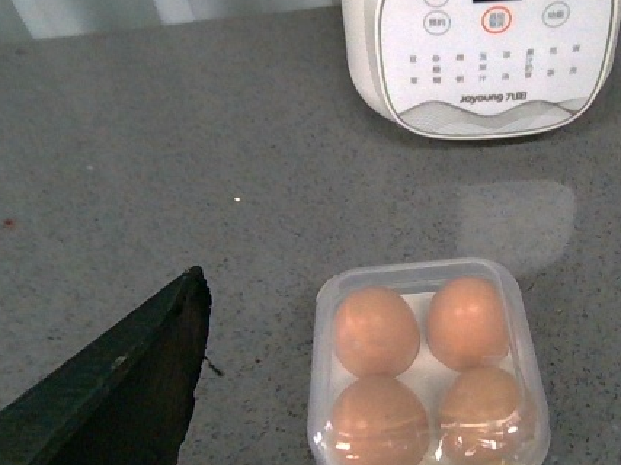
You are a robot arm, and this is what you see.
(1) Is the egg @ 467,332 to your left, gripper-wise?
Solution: no
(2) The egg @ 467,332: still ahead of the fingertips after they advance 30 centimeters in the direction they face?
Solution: no
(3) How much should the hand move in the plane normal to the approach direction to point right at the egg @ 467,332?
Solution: right by 2.5 centimeters, down by 12.3 centimeters
